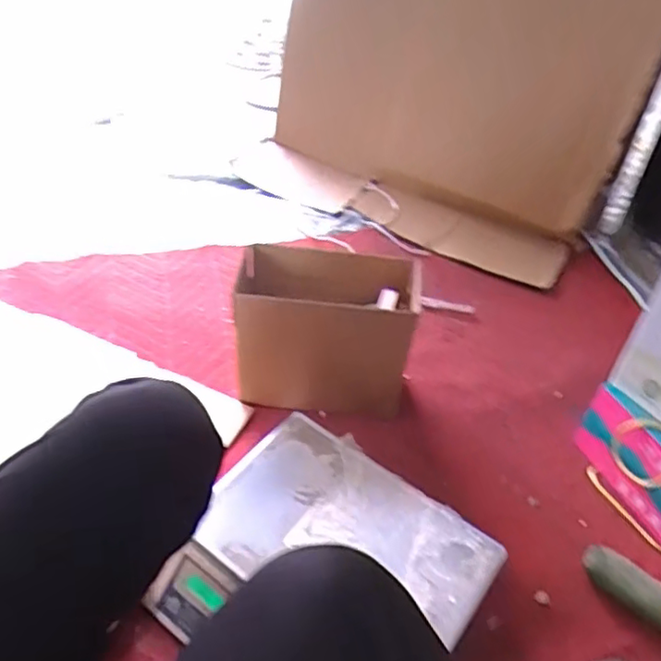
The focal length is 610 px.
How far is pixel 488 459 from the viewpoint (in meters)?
0.972

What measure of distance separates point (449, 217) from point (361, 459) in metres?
0.803

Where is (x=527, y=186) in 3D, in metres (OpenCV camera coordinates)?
(0.441, -0.323, 1.374)

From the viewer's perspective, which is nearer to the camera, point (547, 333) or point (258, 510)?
point (258, 510)

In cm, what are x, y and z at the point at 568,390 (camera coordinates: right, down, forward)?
(42.8, 10.8, 110.9)

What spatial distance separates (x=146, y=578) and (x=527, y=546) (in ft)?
1.772

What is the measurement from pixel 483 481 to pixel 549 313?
1.617 ft

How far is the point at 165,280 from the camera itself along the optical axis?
1278mm

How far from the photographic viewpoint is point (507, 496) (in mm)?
923

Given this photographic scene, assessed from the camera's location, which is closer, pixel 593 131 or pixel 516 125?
pixel 593 131

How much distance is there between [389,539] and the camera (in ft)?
2.462

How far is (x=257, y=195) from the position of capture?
164.4 cm

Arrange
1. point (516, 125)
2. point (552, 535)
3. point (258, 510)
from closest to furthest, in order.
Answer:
point (258, 510) → point (552, 535) → point (516, 125)

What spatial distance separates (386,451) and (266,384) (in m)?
0.226

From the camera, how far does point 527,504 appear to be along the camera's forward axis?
91.5 cm

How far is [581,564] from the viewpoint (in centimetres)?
84.3

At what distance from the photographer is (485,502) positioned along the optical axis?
3.007ft

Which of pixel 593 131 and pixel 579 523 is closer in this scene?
pixel 579 523

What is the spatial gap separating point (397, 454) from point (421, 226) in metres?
0.685

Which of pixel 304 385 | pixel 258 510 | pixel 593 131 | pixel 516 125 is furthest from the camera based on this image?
pixel 516 125

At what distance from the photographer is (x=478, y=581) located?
72.7 centimetres

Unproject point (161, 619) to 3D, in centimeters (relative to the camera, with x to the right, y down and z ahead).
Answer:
(-20.9, 35.8, 76.1)

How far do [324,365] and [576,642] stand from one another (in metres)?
0.504
